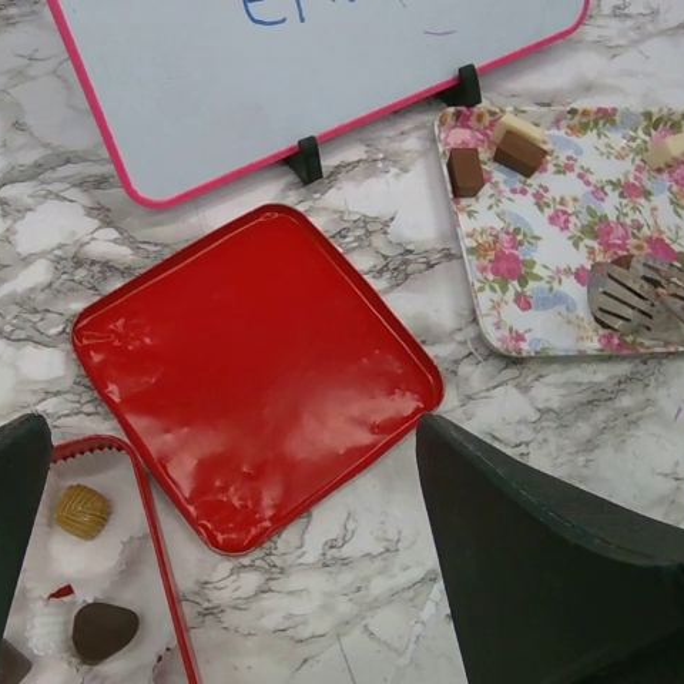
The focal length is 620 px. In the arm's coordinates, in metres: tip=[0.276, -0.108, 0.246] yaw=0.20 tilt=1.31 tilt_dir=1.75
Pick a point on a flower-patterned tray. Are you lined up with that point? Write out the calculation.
Flower-patterned tray: at (596, 210)
Going straight down, the gripper lands at: (217, 549)
Error right in the picture ≈ 0.284 m
Error up in the picture ≈ 0.249 m
Picture right, in the arm's axes = (cos(yaw), sin(yaw)) = (cos(0.20), sin(0.20)) = (0.980, 0.199)
Picture up, in the arm's axes = (-sin(yaw), cos(yaw)) = (-0.199, 0.980)
Move = error right × picture right + error up × picture up = 0.284 × (0.980, 0.199) + 0.249 × (-0.199, 0.980) = (0.229, 0.301) m
New position = tip + move = (0.276, -0.108) + (0.229, 0.301) = (0.505, 0.193) m
Distance to move = √(0.229² + 0.301²) = 0.378 m
Lined up (within 0.02 m)? 0.378 ≥ 0.02, so no
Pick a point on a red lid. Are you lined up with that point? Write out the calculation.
Red lid: at (265, 378)
Going straight down, the gripper lands at: (217, 549)
Error right in the picture ≈ 0.029 m
Error up in the picture ≈ 0.105 m
Picture right, in the arm's axes = (cos(yaw), sin(yaw)) = (cos(0.20), sin(0.20)) = (0.980, 0.199)
Picture up, in the arm's axes = (-sin(yaw), cos(yaw)) = (-0.199, 0.980)
Move = error right × picture right + error up × picture up = 0.029 × (0.980, 0.199) + 0.105 × (-0.199, 0.980) = (0.008, 0.109) m
New position = tip + move = (0.276, -0.108) + (0.008, 0.109) = (0.284, 0.001) m
Distance to move = √(0.008² + 0.109²) = 0.109 m
Lined up (within 0.02 m)? 0.109 ≥ 0.02, so no
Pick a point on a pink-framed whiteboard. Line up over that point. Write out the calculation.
Pink-framed whiteboard: at (218, 79)
Going straight down, the gripper lands at: (217, 549)
Error right in the picture ≈ -0.007 m
Error up in the picture ≈ 0.285 m
Picture right, in the arm's axes = (cos(yaw), sin(yaw)) = (cos(0.20), sin(0.20)) = (0.980, 0.199)
Picture up, in the arm's axes = (-sin(yaw), cos(yaw)) = (-0.199, 0.980)
Move = error right × picture right + error up × picture up = -0.007 × (0.980, 0.199) + 0.285 × (-0.199, 0.980) = (-0.064, 0.278) m
New position = tip + move = (0.276, -0.108) + (-0.064, 0.278) = (0.212, 0.170) m
Distance to move = √((-0.064)² + 0.278²) = 0.285 m
Already lined up (within 0.02 m)? 0.285 ≥ 0.02, so no
